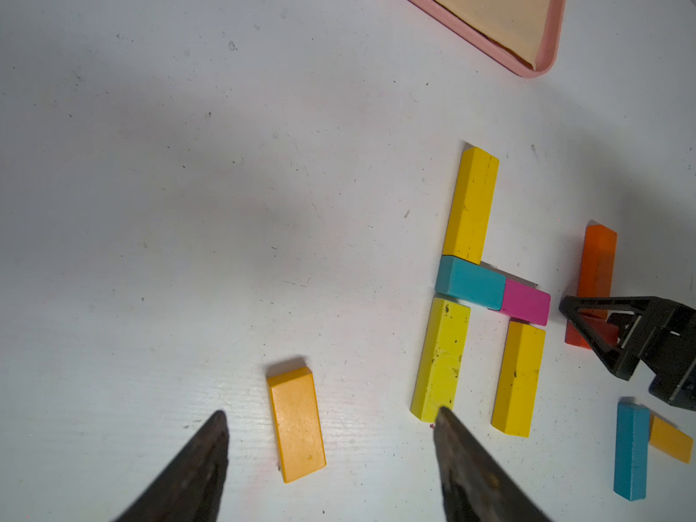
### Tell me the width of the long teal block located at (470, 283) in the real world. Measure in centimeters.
2.9cm

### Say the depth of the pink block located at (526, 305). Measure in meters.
0.259m

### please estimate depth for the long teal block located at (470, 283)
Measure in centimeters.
23.7cm

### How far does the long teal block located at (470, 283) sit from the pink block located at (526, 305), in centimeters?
6.7cm

